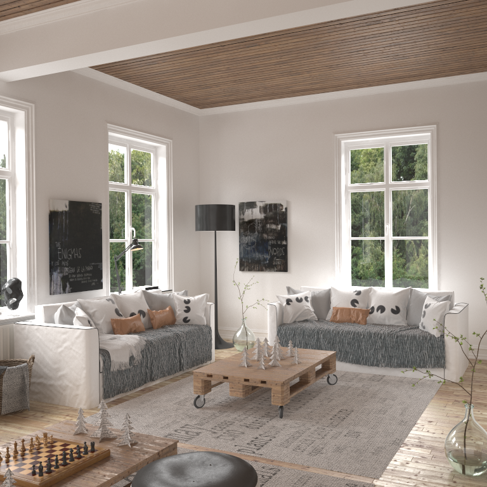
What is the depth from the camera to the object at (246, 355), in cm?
456.5
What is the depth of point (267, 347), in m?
4.912
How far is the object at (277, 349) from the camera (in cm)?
481.3
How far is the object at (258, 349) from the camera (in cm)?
479.7
